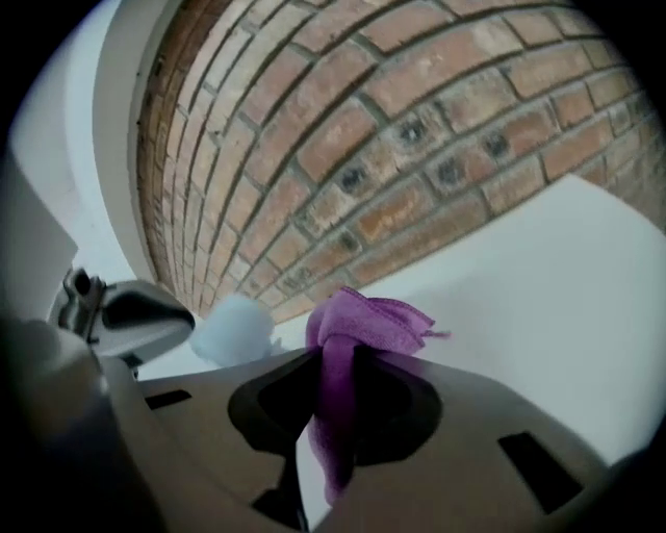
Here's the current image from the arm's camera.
[request] Quick one: depth of the purple cloth at (364, 324)?
(A) 5.4 cm (B) 9.9 cm
[reply] B
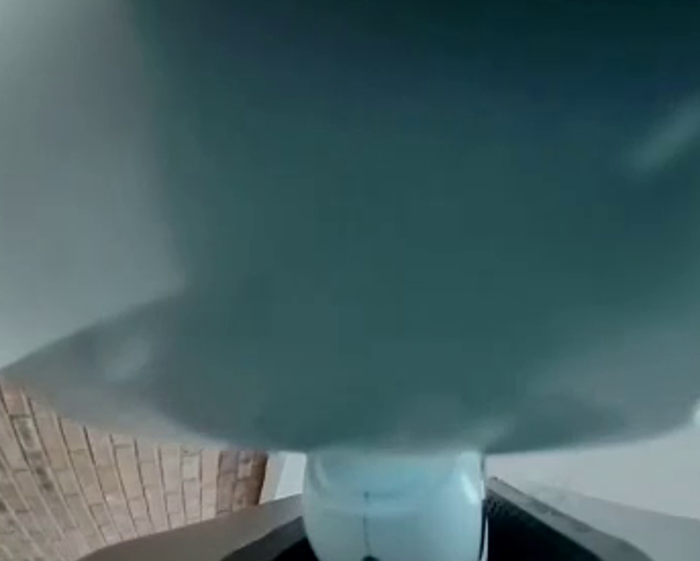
[request] Quick one: depth of the spot at pixel (370, 519)?
(A) 2.9 cm (B) 5.9 cm (C) 11.8 cm
[reply] B
